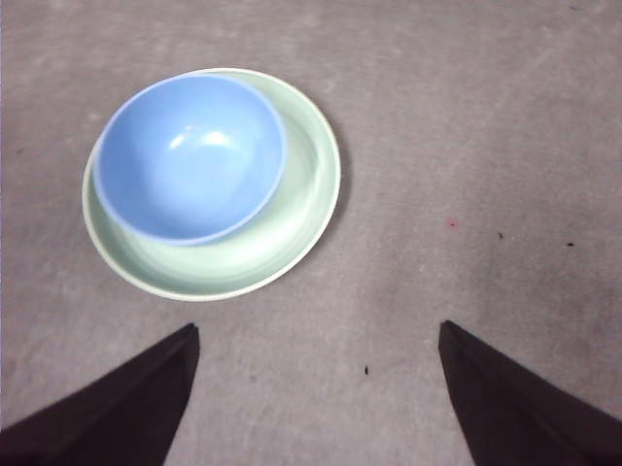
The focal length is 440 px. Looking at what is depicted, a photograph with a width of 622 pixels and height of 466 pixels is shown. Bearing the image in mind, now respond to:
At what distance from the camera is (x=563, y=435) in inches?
2.78

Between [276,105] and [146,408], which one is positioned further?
[276,105]

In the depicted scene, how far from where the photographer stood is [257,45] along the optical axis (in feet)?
1.37

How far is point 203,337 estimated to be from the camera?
32.6 centimetres

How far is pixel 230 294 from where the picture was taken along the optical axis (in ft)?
1.01

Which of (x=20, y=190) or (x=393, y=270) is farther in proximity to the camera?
(x=20, y=190)

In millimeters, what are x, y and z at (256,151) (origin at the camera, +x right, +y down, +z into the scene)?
(-52, -66, 364)

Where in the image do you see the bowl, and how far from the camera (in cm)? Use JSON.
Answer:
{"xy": [189, 154], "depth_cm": 37.3}

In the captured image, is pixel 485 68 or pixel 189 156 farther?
pixel 485 68

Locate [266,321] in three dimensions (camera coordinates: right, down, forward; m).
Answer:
(-0.039, 0.068, 0.329)

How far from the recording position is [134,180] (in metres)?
0.34

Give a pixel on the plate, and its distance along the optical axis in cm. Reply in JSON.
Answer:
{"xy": [300, 209], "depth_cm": 35.2}

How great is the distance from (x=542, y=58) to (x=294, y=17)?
23.6 centimetres

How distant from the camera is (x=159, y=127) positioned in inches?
14.10

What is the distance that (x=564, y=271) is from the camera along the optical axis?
337 mm

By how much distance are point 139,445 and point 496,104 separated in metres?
0.39

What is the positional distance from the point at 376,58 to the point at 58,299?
0.34m

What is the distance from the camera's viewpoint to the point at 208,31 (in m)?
0.42

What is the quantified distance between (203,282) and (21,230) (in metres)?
0.16
